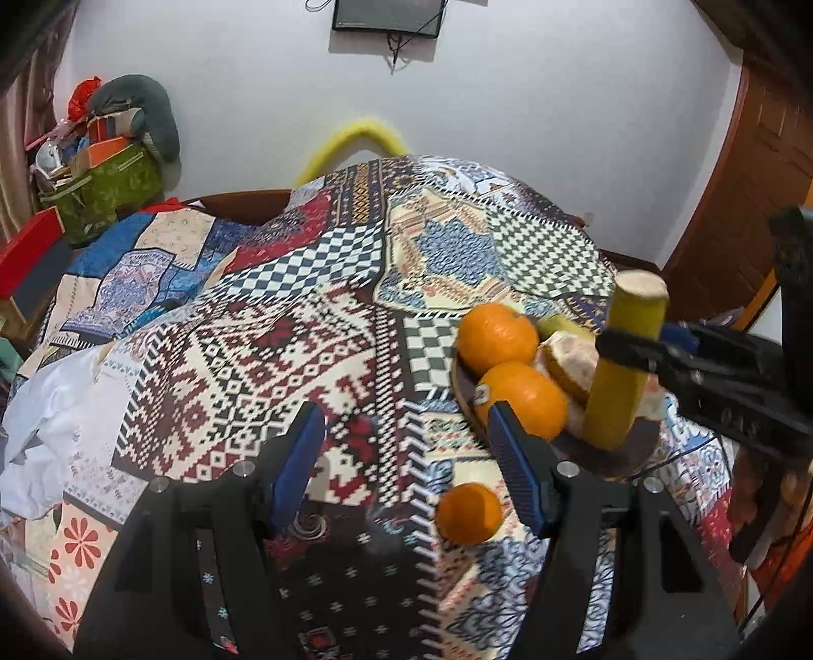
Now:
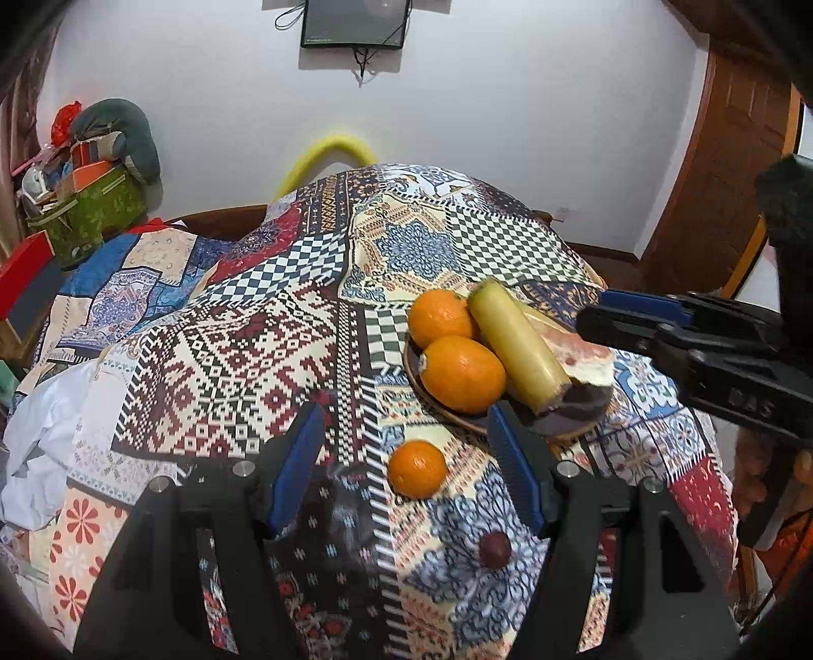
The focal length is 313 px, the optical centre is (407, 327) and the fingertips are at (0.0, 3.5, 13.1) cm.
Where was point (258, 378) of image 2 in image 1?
[285, 400]
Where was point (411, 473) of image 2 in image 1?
[460, 516]
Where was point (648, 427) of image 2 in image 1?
[684, 461]
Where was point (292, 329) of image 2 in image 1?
[325, 339]
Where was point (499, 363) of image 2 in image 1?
[562, 395]
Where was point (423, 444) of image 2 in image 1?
[475, 486]
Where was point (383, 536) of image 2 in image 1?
[427, 584]
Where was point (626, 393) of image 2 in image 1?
[667, 425]
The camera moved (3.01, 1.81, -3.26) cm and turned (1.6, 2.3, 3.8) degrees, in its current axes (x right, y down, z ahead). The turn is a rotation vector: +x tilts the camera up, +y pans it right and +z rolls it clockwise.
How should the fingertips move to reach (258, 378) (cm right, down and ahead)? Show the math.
Same point in image 1: (285, 400)
Lens distortion: small
With the camera's turn undone = (285, 400) rotated by (-1.6, -2.3, -3.8) degrees = (275, 419)
Parallax in y = 419 − 378 = 41 px
Pixels from centre = 419 − 327 = 92 px
Depth = (focal length × move down − pixels from centre × move ahead) ÷ parallax = (313 × 1.81 − 92 × (-3.26)) ÷ 41 = (566.53 − (-299.92)) ÷ 41 = 866.45 ÷ 41 = 21.1 cm
Right of the camera ≈ -11.1 cm
Down from the camera ≈ 3.8 cm
Offset = (right, down, depth) − fingertips = (-11.1, 3.8, 21.1) − (0.0, 3.5, 13.1) = (-11.1, 0.3, 8.0) cm
Is that point where the fingertips would close? no
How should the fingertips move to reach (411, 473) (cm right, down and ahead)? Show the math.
Same point in image 1: (460, 516)
Lens distortion: too large to triangulate
Estimated depth ≈ 16.7 cm
Right of the camera ≈ 0.2 cm
Down from the camera ≈ 8.5 cm
Offset = (right, down, depth) − fingertips = (0.2, 8.5, 16.7) − (0.0, 3.5, 13.1) = (0.2, 5.0, 3.6) cm
Is that point where the fingertips would close? no
